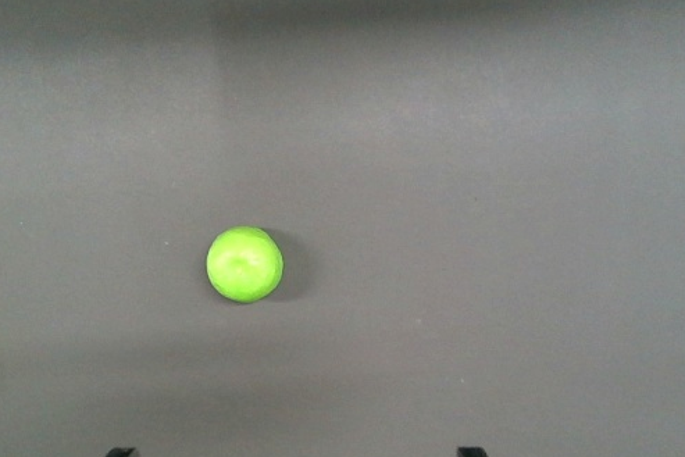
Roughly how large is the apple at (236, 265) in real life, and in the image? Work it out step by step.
Actual span ≈ 7.8 cm
Endpoints: (206, 265), (284, 265)
Apparent span = 284 − 206 = 78 px
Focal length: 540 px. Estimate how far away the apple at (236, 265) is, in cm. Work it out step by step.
Distance = focal length × actual span ÷ apparent span = 540 × 7.8 ÷ 78 = 54.0 cm
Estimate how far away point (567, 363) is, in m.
0.604
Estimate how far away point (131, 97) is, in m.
0.569
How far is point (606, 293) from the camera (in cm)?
58.9
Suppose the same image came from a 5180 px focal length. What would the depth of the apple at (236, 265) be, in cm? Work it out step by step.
Distance = focal length × actual span ÷ apparent span = 5180 × 7.8 ÷ 78 = 518.0 cm
